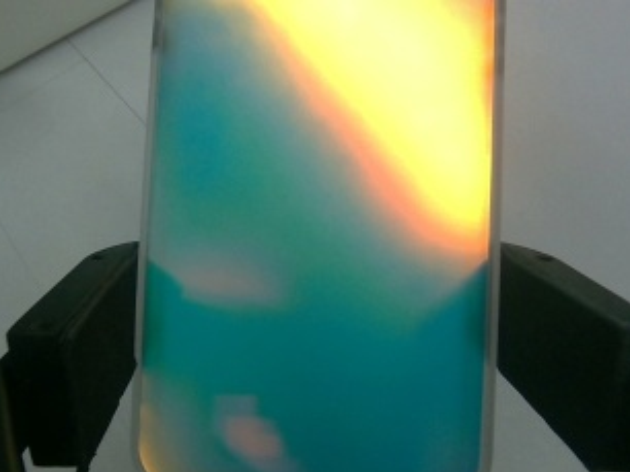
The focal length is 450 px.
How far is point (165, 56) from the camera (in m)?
0.083
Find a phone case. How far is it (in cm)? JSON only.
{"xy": [318, 285], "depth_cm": 8.1}
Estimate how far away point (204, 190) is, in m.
0.082
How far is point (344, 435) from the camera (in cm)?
8.0
